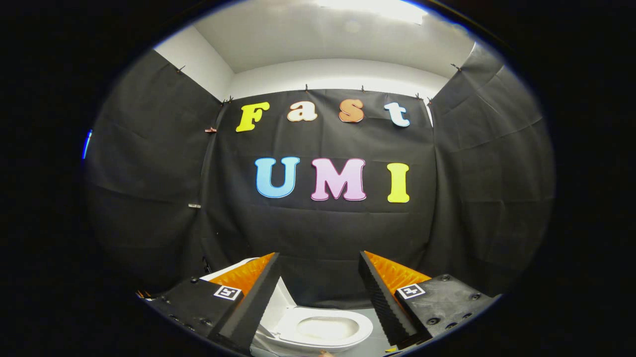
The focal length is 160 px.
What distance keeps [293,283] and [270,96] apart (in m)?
1.828

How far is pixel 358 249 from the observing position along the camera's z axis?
2.894ft

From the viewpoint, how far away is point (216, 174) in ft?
3.550

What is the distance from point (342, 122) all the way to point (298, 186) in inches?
25.67

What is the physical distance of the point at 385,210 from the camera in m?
0.920

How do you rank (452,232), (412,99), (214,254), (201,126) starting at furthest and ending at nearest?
(412,99)
(201,126)
(214,254)
(452,232)

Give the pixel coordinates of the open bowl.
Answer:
[328, 327]

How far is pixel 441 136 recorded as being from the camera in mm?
981

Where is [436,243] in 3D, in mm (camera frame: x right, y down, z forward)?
(735, 430, 798)

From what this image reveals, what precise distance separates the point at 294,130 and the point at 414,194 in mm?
998

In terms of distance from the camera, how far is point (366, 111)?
119.4cm

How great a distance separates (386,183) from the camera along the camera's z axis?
96.9 cm

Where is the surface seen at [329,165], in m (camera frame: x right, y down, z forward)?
(0.043, -0.143, 1.036)

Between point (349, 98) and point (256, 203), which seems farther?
point (349, 98)

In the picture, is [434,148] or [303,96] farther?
[303,96]

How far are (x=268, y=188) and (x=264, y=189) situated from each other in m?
0.029

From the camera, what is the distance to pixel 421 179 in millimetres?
965

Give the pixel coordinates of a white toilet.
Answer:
(348, 337)

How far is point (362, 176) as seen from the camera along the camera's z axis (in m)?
0.996
